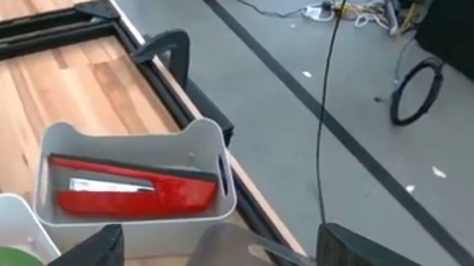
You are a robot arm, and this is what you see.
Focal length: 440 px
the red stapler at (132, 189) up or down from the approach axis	down
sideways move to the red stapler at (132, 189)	7cm to the left
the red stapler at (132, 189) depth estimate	48cm
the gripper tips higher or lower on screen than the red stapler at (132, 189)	lower
